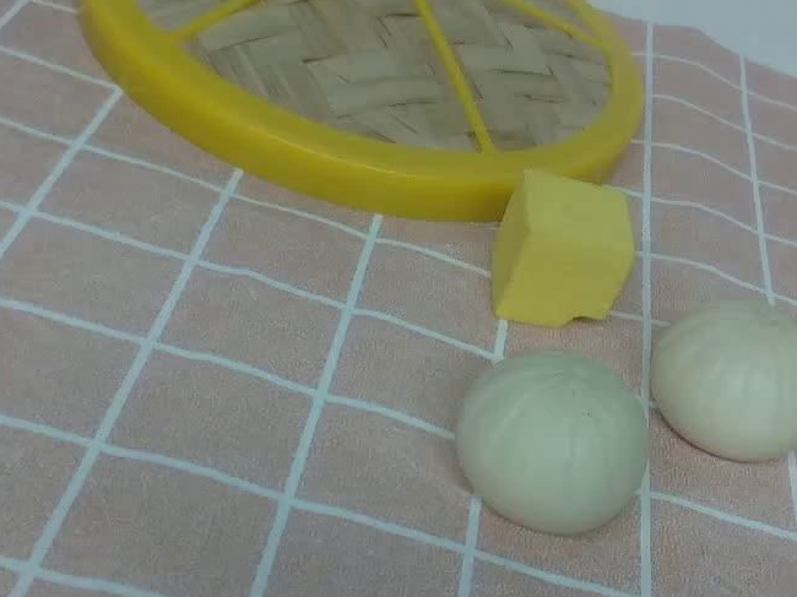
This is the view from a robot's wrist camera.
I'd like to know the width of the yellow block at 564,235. About 4.3 cm across.
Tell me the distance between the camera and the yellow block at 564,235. About 33.5 cm from the camera.
